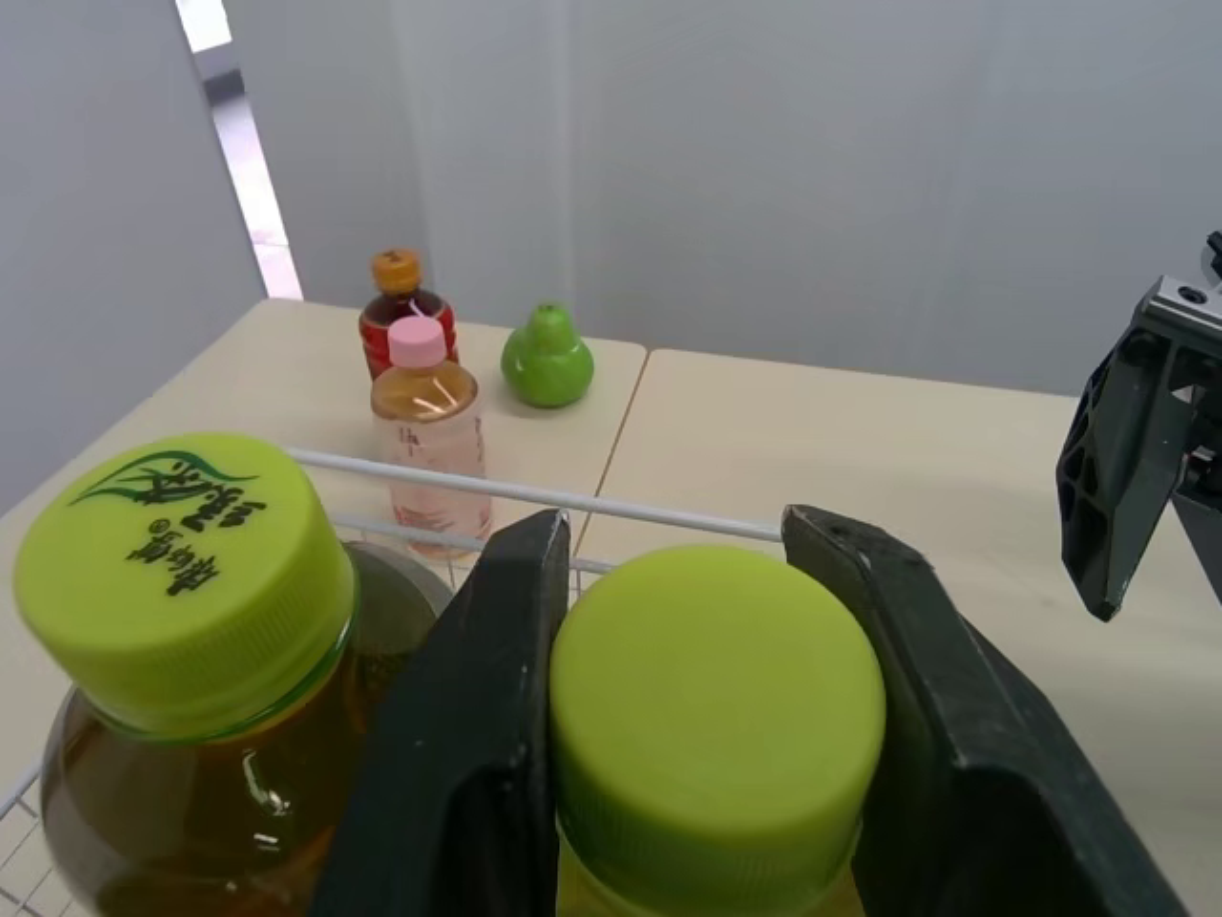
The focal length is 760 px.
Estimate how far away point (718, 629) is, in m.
0.07
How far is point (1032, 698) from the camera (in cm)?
6.2
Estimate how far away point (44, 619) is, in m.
0.07
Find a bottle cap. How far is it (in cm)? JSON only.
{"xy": [184, 581], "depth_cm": 7.3}
